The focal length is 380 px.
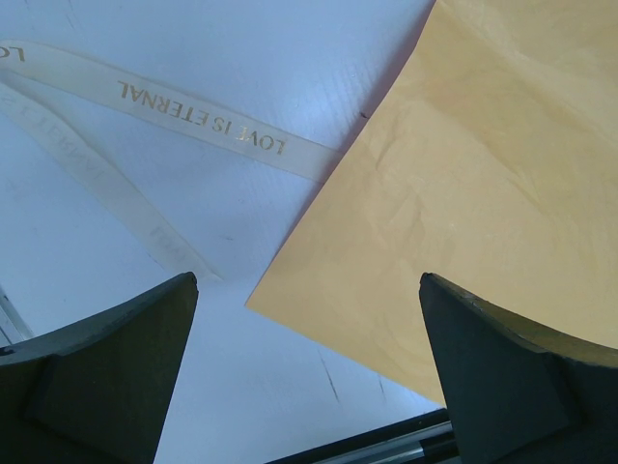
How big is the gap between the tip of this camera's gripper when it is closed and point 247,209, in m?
0.14

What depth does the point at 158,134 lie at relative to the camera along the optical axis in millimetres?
252

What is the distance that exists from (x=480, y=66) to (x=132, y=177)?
0.811ft

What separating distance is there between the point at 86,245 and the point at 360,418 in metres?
0.27

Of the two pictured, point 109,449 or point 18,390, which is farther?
point 109,449

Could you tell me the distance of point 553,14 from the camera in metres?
0.24

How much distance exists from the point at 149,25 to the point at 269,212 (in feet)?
0.46

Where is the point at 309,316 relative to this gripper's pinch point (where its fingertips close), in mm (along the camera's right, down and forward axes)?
(0, 45, 153)

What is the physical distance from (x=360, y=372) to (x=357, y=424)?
5.8 cm

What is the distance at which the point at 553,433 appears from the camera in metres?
0.07

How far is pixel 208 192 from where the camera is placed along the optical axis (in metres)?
0.27

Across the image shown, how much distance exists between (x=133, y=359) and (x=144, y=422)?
0.069ft

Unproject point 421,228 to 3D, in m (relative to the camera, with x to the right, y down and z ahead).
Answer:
(0.083, -0.007, 0.285)

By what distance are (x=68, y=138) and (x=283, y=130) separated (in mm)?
143

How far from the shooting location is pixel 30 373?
62mm

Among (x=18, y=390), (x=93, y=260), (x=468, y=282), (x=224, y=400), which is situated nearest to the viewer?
(x=18, y=390)

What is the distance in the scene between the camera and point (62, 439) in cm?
7.1

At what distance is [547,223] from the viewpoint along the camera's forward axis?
11.41 inches

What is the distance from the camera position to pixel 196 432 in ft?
1.09

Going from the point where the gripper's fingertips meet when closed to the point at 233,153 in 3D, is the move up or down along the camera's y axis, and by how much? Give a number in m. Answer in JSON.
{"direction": "up", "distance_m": 0.075}

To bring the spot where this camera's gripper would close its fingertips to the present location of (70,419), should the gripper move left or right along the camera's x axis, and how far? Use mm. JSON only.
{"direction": "left", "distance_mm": 45}

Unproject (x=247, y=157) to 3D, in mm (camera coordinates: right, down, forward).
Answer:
(-44, -56, 261)

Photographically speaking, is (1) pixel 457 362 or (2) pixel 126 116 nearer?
(1) pixel 457 362

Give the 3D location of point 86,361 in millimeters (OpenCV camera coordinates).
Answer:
(-46, 25, 77)

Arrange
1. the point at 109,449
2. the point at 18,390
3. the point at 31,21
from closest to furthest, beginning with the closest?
the point at 18,390 → the point at 109,449 → the point at 31,21

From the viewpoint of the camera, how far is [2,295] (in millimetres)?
281
